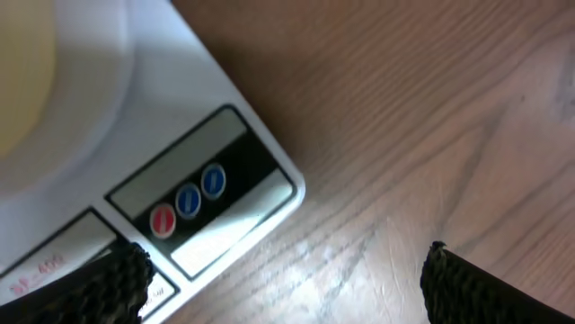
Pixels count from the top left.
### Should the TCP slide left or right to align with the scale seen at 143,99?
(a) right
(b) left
(b) left

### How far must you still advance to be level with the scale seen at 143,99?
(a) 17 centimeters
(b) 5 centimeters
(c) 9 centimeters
(b) 5 centimeters

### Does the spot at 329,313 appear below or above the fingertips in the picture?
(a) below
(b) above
(a) below

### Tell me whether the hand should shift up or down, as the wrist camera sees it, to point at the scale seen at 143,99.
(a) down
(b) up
(b) up

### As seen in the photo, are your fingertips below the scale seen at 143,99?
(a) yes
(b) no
(a) yes

